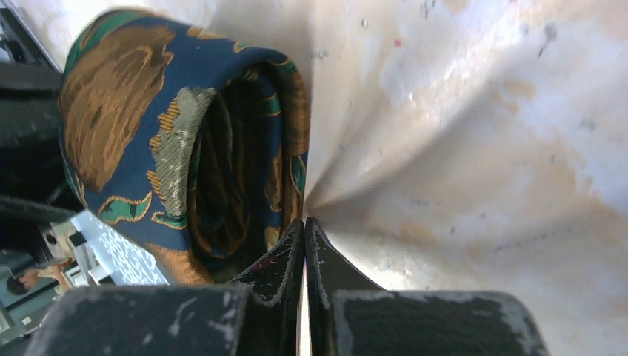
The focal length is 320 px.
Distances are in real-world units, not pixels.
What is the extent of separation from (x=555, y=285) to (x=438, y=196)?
1.58 inches

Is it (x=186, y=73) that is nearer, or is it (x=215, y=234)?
(x=186, y=73)

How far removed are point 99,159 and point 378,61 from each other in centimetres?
9.3

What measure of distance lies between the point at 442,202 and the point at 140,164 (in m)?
0.094

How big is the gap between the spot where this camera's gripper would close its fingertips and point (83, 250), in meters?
0.739

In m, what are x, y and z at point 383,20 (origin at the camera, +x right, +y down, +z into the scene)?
(0.020, -0.045, 0.090)

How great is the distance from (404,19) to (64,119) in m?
0.116

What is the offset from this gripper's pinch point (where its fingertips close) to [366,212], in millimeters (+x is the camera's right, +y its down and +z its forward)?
(25, -8, -23)

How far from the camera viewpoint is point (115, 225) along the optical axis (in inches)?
4.30

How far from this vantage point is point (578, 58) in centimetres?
6.7

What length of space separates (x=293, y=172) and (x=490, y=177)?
0.238 feet

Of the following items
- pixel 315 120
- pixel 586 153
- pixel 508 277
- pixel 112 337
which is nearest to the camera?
pixel 112 337

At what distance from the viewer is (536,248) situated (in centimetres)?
8.9

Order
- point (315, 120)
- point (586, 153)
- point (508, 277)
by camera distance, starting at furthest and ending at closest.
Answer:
1. point (315, 120)
2. point (508, 277)
3. point (586, 153)

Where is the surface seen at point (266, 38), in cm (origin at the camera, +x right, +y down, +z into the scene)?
(-1.8, -5.4, 12.1)

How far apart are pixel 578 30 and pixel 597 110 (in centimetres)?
1.8

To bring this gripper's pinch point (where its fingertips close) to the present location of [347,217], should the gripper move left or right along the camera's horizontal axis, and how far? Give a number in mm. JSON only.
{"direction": "right", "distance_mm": 18}

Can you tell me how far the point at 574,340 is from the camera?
0.093m

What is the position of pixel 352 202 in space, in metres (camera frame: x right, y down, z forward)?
(0.016, 0.009, 0.129)

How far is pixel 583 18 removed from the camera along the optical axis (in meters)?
0.064

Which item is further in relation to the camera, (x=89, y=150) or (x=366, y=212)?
(x=366, y=212)

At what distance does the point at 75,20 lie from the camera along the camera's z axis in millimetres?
237

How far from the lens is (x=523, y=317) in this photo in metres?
0.032

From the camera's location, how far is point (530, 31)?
0.070 m

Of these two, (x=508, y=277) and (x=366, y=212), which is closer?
(x=508, y=277)

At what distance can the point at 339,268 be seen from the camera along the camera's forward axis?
87mm

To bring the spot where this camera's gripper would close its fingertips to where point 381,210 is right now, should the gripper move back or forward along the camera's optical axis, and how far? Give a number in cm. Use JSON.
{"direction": "back", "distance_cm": 2.8}
